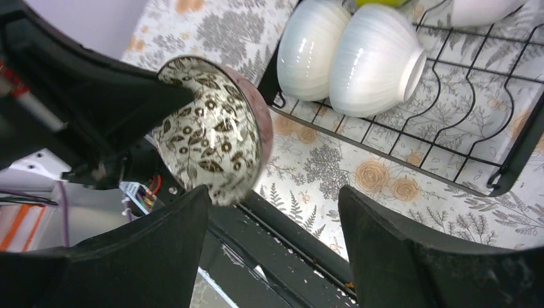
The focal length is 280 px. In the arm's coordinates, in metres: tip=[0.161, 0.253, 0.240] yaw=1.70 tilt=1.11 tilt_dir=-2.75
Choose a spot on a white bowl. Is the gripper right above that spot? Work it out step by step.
White bowl: pixel (320, 17)
Where the gripper would land: (362, 198)
Error right in the image ≈ -0.007 m
Error up in the image ≈ 0.181 m
Image right, in the arm's axes = (cos(yaw), sin(yaw)) = (cos(1.70), sin(1.70)) = (-0.129, 0.992)
Image up, in the arm's axes = (-sin(yaw), cos(yaw)) = (-0.992, -0.129)
Move = error right × image right + error up × image up = -0.007 × (-0.129, 0.992) + 0.181 × (-0.992, -0.129) = (-0.179, -0.030) m
New position = tip + move = (0.161, 0.253) + (-0.179, -0.030) = (-0.018, 0.223) m
Length of the move = √((-0.179)² + (-0.030)²) = 0.181 m
Lined up (within 0.02 m)? 0.181 ≥ 0.02, so no
